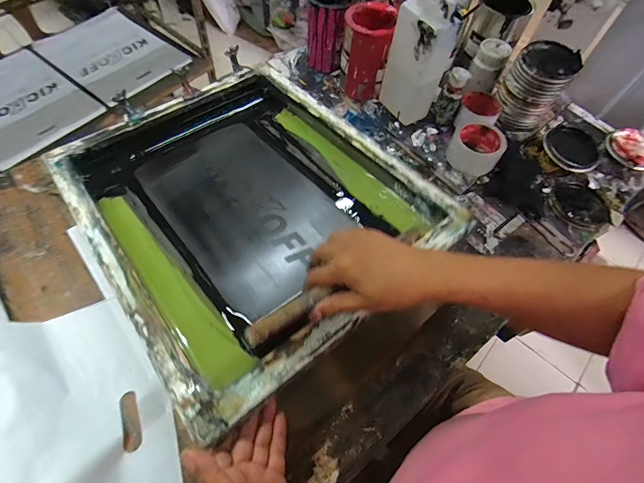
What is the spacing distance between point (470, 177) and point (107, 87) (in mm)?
1279

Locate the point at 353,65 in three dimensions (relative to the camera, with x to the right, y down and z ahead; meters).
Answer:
(0.062, -0.348, 0.686)

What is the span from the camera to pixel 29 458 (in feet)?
1.266

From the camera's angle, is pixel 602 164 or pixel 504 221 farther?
pixel 602 164

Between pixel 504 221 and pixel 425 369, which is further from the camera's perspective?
pixel 504 221

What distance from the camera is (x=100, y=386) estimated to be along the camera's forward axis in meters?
0.459

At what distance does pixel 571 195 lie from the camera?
65.9 cm

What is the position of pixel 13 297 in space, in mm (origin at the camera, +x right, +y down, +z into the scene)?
(-458, 83, 515)

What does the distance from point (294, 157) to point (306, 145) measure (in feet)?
0.132

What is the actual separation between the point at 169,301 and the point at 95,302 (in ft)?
0.444

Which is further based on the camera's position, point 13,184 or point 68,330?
point 13,184

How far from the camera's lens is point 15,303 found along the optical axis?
51.1cm

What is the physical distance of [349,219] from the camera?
0.559m

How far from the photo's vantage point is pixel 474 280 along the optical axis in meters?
0.344

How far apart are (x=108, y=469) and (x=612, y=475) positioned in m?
0.489

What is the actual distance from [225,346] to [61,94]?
1.318 m

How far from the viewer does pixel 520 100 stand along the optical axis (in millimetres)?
668

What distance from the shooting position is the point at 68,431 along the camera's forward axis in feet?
1.366

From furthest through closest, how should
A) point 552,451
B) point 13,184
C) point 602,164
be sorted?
point 602,164, point 13,184, point 552,451

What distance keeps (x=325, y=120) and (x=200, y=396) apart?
492 millimetres

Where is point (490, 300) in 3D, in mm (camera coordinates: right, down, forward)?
(165, 58, 342)

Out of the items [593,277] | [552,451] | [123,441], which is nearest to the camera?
[552,451]

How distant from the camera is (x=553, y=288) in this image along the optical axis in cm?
33.7
